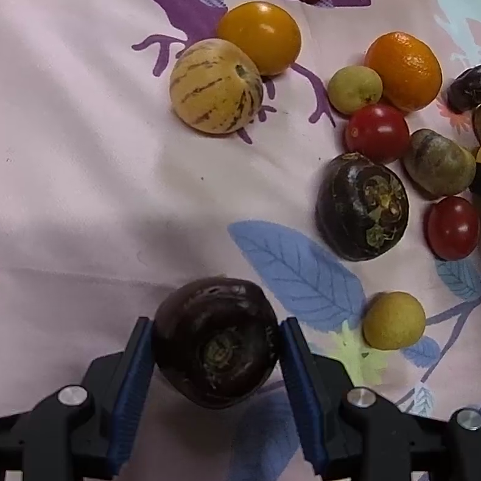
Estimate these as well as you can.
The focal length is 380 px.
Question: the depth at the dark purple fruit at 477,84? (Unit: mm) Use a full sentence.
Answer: The dark purple fruit at 477,84 appears at a camera distance of 178 mm.

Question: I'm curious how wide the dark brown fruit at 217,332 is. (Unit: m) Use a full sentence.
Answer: The dark brown fruit at 217,332 has a width of 0.040 m.

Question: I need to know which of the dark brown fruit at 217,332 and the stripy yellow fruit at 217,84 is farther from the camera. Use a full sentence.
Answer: Checking the dark brown fruit at 217,332 against the stripy yellow fruit at 217,84, the farther from the camera turns out to be the stripy yellow fruit.

